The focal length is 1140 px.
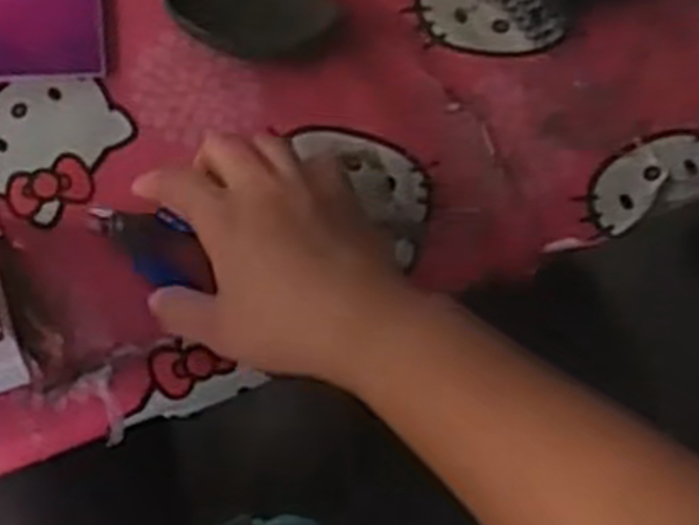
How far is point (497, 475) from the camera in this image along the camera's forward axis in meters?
0.419

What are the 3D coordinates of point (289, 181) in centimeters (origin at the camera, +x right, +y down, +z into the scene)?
(-2.7, -3.5, 50.0)

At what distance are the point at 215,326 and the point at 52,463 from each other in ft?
0.413

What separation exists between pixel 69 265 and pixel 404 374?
19.1cm

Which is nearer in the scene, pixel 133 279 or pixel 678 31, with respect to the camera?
pixel 133 279

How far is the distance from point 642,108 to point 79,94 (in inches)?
11.16

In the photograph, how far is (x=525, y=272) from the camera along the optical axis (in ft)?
1.920

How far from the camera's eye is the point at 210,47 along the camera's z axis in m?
0.583

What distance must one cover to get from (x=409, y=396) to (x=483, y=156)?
190 mm

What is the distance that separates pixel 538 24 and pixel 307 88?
0.405ft

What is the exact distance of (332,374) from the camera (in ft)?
1.503

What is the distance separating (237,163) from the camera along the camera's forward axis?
51.2 cm

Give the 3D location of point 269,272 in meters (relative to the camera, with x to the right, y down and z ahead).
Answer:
(-0.034, 0.004, 0.470)

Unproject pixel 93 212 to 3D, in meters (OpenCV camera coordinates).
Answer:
(-0.126, -0.025, 0.551)

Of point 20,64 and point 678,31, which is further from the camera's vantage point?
point 678,31

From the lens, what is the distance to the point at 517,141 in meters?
0.594

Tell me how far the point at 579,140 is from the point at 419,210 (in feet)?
0.298

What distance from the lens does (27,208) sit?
0.545 meters

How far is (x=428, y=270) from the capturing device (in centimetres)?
57.0

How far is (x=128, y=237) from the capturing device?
1.798 feet
